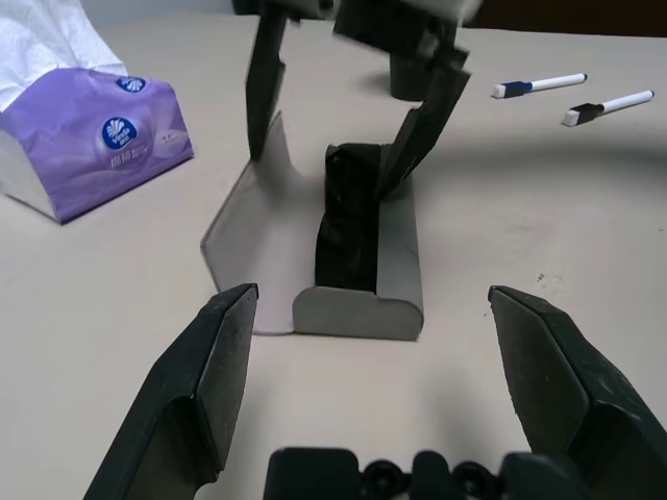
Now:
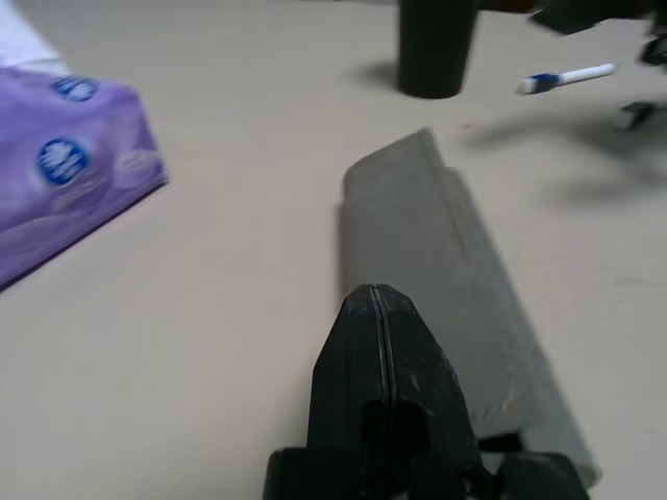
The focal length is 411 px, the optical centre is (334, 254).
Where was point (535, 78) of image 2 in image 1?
[505, 86]
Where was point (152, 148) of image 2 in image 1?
[183, 129]
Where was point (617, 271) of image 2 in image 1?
[514, 220]
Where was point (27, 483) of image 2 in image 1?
[85, 315]
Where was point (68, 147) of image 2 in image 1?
[123, 123]
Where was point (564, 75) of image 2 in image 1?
[534, 82]
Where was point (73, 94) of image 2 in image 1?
[129, 87]
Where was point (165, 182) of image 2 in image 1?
[192, 156]
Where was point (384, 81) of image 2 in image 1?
[380, 88]
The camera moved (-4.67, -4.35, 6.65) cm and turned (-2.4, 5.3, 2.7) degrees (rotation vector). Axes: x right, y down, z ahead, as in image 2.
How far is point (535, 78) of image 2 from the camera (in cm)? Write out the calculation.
Same point in image 1: (505, 86)
Lens distortion: small
Corrected for the turn = (505, 86) rotated by (2.4, -5.3, -2.7) degrees = (456, 64)
Parallax in x = 456 - 535 = -79 px
Pixels from centre = 456 - 334 = 122 px
Depth = (focal length × move right - pixels from centre × move ahead) / parallax = (411 × (-4.67) - 122 × 6.65) / (-79) = (-1919.37 - 811.3) / (-79) = -2730.67 / (-79) = 34.6 cm
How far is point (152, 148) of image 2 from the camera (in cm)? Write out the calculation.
Same point in image 1: (183, 129)
Lens distortion: small
Corrected for the turn = (183, 129) rotated by (2.4, -5.3, -2.7) degrees = (129, 113)
Parallax in y = 113 - 148 = -35 px
Pixels from centre = 113 - 254 = -141 px
Depth = (focal length × move down - pixels from centre × move ahead) / parallax = (411 × (-4.35) - (-141) × 6.65) / (-35) = (-1787.85 - (-937.65)) / (-35) = -850.2 / (-35) = 24.3 cm
